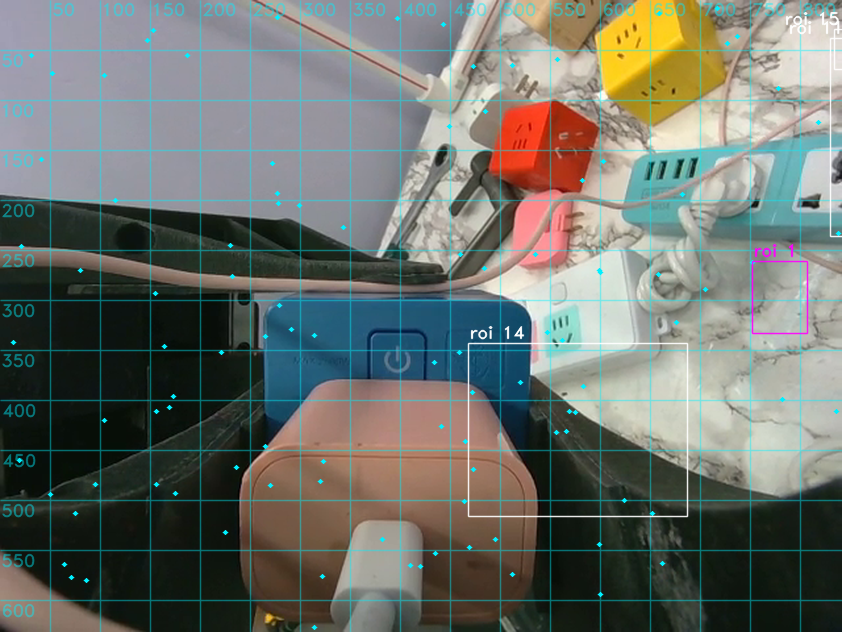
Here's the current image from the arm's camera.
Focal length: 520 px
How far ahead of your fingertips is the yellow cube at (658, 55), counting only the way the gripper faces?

Depth-wise, along the approach, the yellow cube at (658, 55) lies in front of the fingers by 26.3 cm.

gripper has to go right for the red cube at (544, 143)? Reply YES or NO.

YES

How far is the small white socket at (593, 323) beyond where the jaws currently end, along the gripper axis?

To be level with the small white socket at (593, 323), the gripper must still advance 15.2 cm.

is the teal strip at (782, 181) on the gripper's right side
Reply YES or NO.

YES

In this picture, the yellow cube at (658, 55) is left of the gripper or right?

With the gripper as reference, the yellow cube at (658, 55) sits to the right.

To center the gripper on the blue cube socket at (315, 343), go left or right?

Aligning the TCP with the blue cube socket at (315, 343) requires a shift to the left.

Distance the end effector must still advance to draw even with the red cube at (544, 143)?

For the fingertips to be even with the red cube at (544, 143), the arm must advance 29.0 cm.

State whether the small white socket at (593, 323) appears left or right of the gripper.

In this image, the small white socket at (593, 323) sits on the gripper's right.

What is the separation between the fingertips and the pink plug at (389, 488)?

Distance from the claw tips to the pink plug at (389, 488) is estimated at 7.0 cm.

